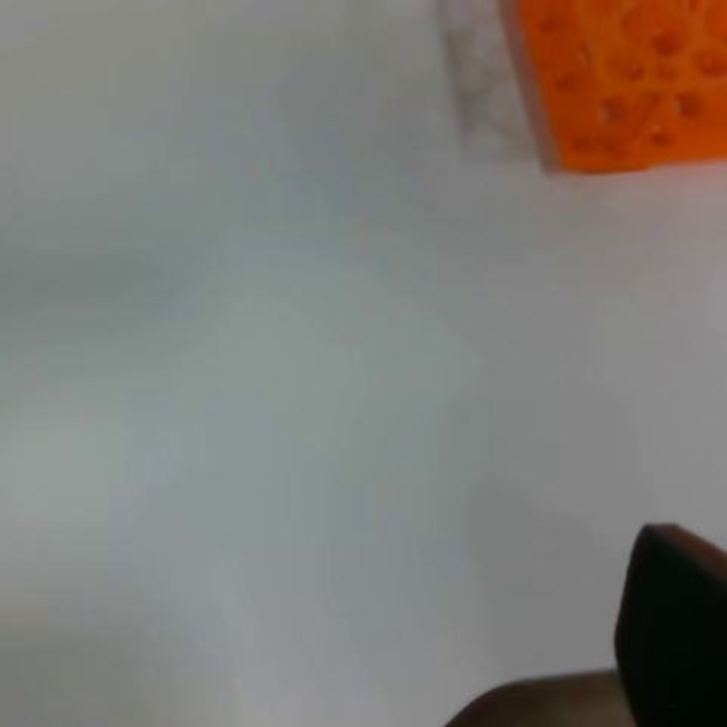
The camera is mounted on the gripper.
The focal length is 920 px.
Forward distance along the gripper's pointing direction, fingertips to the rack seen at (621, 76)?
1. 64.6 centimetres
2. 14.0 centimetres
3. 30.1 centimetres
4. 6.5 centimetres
3. 30.1 centimetres
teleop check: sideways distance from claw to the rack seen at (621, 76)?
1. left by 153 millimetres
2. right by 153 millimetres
2. right by 153 millimetres
